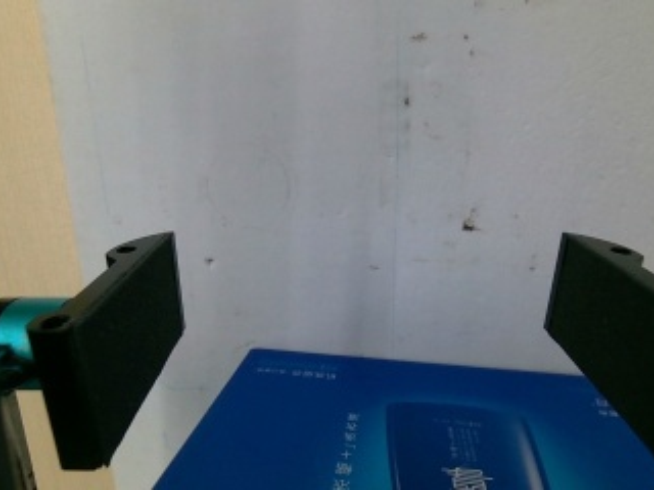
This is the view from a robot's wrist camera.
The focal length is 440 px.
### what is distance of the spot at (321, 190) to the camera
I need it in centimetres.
Roughly 25 centimetres

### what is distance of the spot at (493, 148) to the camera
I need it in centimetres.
Roughly 23 centimetres

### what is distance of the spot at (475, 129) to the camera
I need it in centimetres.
Roughly 23 centimetres

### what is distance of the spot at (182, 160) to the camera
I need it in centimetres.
Roughly 26 centimetres

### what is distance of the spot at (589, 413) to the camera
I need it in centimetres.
Roughly 22 centimetres

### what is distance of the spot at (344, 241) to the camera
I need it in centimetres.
Roughly 26 centimetres

